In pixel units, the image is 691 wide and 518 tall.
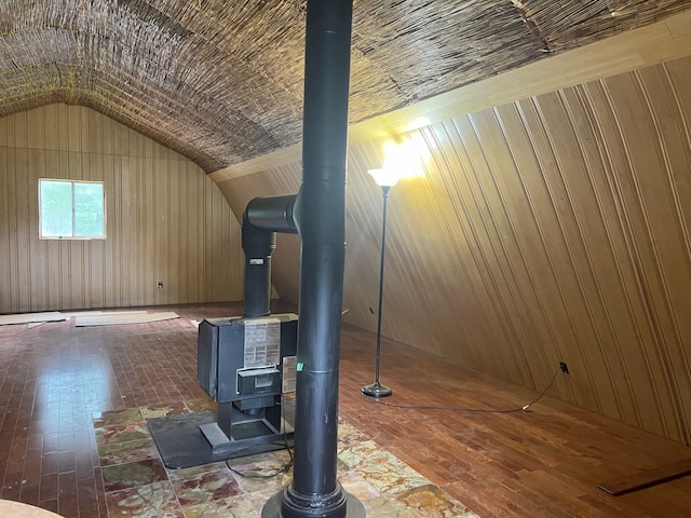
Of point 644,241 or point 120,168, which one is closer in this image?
point 644,241

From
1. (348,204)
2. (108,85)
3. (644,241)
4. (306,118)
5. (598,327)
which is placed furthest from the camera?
(108,85)

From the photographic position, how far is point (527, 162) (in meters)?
3.06

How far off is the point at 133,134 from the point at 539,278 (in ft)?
23.7

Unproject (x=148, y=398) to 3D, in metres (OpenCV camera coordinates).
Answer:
(-1.54, 1.09, 4.01)

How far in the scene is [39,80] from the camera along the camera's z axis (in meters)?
6.37

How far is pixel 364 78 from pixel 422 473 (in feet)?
8.33

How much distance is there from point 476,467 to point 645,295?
138cm

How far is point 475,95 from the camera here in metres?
3.04

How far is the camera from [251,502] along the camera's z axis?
8.19 ft

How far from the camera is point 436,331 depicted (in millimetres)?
5281

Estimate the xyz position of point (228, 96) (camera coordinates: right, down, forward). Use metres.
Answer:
(-1.19, -1.65, 5.22)

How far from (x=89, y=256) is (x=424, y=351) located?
573 cm

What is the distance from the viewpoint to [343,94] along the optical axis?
2.08 m

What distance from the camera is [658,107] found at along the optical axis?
2.30m

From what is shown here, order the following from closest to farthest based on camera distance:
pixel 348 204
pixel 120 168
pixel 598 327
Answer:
1. pixel 598 327
2. pixel 348 204
3. pixel 120 168

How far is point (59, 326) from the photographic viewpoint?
6.77 metres

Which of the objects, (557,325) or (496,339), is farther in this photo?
(496,339)

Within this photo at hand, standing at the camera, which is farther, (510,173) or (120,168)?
(120,168)

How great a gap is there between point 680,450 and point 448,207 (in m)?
2.15

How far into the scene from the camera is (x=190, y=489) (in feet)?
8.57

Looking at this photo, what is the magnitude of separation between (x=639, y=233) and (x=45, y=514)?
2.86 meters

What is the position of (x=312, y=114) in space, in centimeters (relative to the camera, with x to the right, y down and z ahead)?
(-13, -58, 208)
